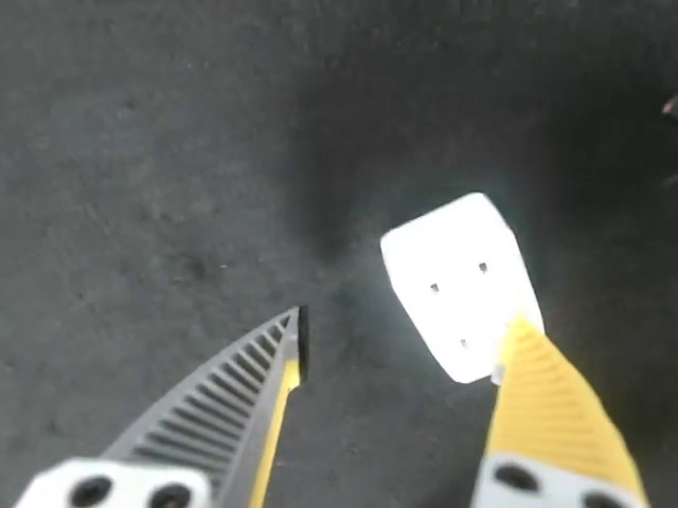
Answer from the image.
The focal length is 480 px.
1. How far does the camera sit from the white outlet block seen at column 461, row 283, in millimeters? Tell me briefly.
118mm.
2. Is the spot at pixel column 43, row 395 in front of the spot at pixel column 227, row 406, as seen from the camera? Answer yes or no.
No
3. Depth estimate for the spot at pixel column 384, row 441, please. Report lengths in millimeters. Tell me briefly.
Depth: 174mm.
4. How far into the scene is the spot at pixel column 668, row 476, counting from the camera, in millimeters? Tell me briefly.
Roughly 187mm.
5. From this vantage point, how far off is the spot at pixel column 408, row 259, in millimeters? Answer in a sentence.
I'd say 118mm.
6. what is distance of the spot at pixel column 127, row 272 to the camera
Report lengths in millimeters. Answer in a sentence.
Its depth is about 137mm.
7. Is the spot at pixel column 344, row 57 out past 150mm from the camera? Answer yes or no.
No
